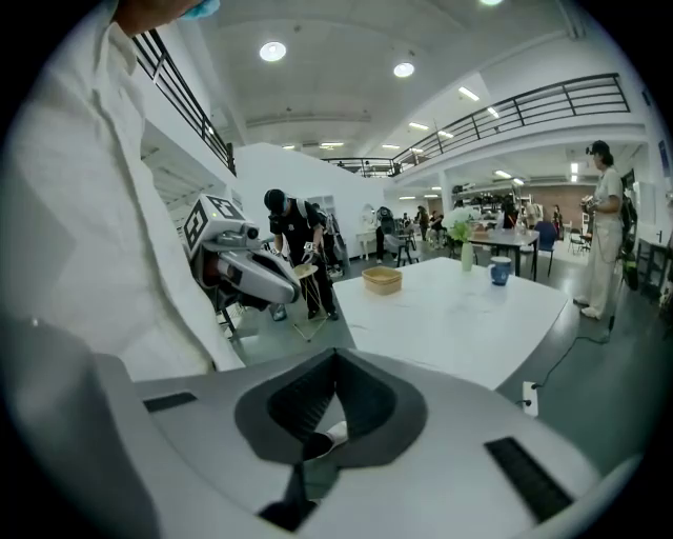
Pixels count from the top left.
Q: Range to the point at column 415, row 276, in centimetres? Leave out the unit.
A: 68.3
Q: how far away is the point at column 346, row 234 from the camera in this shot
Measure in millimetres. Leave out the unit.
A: 4033
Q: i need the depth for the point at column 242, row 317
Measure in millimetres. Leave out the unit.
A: 2307
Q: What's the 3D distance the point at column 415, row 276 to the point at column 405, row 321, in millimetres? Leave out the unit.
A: 352
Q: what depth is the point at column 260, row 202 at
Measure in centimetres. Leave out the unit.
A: 329.8
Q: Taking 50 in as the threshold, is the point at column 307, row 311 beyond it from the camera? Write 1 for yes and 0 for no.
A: 1
